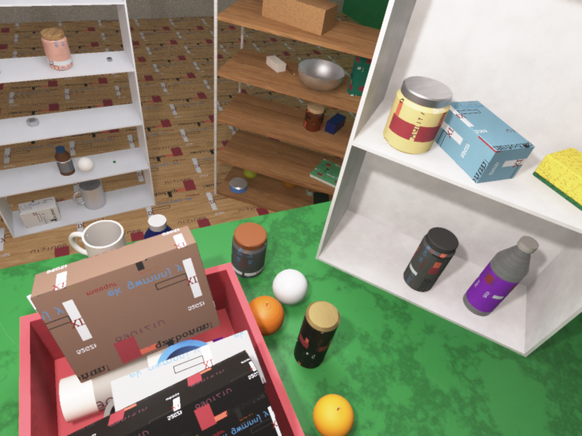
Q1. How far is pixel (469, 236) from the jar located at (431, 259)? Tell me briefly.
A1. Around 172 mm, point to point.

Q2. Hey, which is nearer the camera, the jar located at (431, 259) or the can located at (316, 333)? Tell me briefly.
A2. The can, I think.

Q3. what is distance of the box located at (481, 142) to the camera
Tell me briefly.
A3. It's roughly 567 mm from the lens.

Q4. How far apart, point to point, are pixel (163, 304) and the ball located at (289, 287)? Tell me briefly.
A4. Best guess: 239 mm.

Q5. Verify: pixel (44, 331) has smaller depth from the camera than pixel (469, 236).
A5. Yes

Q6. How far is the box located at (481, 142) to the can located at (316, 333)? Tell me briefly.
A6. 370 mm

